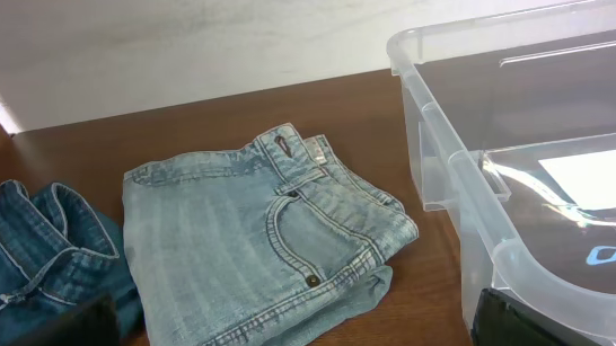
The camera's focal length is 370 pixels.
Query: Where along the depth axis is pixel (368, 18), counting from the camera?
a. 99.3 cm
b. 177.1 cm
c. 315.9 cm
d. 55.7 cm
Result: d
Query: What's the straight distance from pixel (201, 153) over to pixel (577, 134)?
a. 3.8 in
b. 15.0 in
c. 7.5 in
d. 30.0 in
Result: b
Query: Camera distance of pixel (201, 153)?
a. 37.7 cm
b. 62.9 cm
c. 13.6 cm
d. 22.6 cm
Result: a
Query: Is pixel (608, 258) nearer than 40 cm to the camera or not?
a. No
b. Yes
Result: b
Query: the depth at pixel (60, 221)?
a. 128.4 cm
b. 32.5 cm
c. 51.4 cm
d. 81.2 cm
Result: b
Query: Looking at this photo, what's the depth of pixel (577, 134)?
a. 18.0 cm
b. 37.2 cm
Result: b
